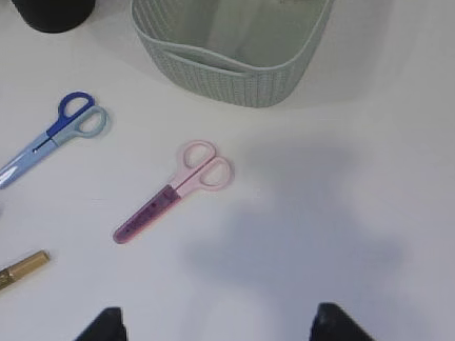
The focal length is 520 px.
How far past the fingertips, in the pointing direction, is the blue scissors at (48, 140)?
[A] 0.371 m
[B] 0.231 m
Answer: [A]
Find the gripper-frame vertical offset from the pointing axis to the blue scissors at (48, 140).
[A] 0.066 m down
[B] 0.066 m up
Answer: [A]
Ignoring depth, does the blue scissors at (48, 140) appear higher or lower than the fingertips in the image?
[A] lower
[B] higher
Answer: [B]
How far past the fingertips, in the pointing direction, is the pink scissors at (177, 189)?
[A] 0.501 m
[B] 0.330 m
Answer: [B]
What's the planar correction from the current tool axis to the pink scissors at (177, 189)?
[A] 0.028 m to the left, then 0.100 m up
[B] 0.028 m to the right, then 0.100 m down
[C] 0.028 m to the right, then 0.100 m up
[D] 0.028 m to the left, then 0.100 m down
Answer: [D]
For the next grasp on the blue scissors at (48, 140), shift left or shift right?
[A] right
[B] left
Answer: [B]
